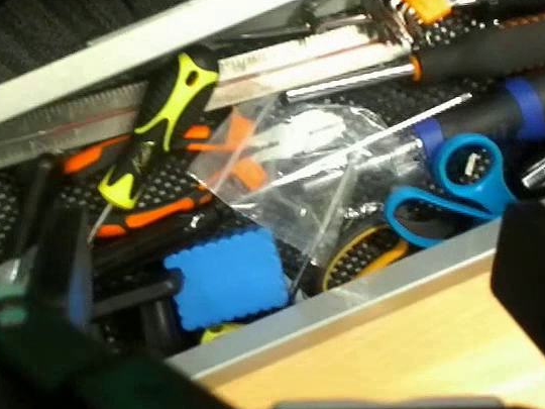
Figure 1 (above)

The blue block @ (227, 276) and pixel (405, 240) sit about twelve centimetres from each other.
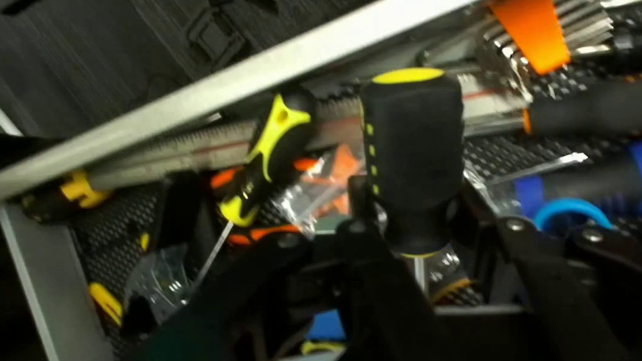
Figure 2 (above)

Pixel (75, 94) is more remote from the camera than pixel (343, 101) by one hundred eighteen centimetres.
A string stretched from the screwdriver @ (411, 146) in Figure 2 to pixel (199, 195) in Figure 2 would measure twenty-five centimetres.
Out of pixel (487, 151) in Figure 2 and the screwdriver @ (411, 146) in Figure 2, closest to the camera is the screwdriver @ (411, 146) in Figure 2.
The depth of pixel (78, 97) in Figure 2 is one hundred forty-eight centimetres.
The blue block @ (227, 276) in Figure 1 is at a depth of forty-six centimetres.
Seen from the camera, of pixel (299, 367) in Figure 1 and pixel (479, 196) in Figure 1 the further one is pixel (479, 196) in Figure 1.
